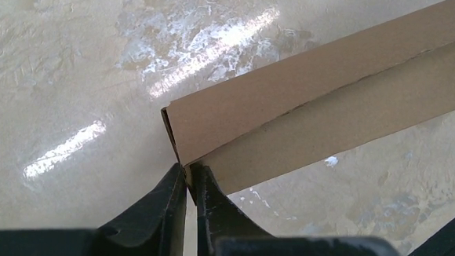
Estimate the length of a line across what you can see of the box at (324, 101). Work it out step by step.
Actual size ≈ 5.6 cm
Endpoints: (306, 51), (342, 150)
Apparent size = √((342 − 306)² + (150 − 51)²) = 105 px
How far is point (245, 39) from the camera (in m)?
0.245
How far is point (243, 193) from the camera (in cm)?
24.5
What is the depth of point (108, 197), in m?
0.233
